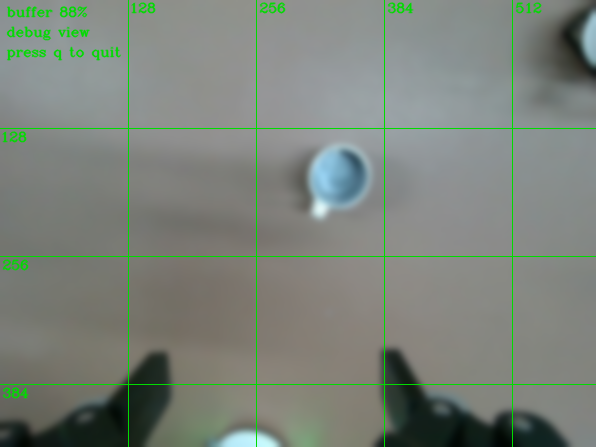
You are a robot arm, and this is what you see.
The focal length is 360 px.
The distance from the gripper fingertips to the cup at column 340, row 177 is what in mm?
436 millimetres
